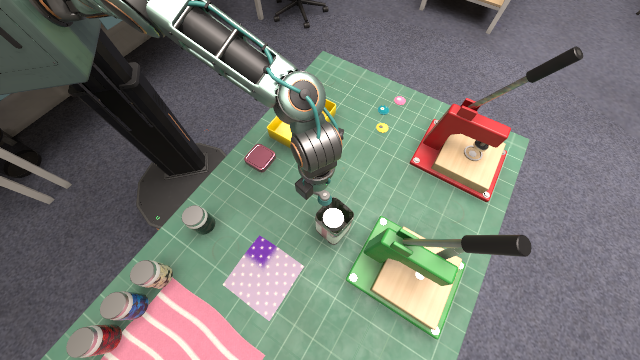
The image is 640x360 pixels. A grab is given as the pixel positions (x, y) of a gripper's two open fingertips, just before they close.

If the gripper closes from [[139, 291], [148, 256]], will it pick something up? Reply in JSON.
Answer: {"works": true}

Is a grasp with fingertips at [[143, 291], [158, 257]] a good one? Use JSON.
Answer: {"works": true}

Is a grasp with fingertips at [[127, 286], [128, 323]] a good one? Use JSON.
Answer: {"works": true}

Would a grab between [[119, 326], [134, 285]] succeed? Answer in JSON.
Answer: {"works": true}

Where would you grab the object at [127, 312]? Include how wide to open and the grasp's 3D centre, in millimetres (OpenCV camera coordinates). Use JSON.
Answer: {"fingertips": [[117, 324], [129, 287]], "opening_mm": 75, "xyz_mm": [-443, 282, 591]}

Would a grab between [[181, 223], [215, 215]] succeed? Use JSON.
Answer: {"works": true}

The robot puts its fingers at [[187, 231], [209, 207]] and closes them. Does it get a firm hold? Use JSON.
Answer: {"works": true}

